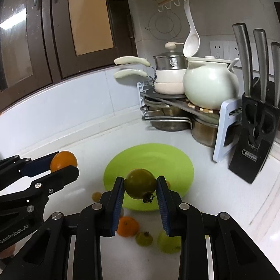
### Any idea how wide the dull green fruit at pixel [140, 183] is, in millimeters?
28 mm.

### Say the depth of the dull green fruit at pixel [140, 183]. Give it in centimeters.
11.0 cm.

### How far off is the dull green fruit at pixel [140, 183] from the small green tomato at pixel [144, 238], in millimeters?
147 mm.

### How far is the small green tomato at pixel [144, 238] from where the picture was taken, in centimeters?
18.9 cm.

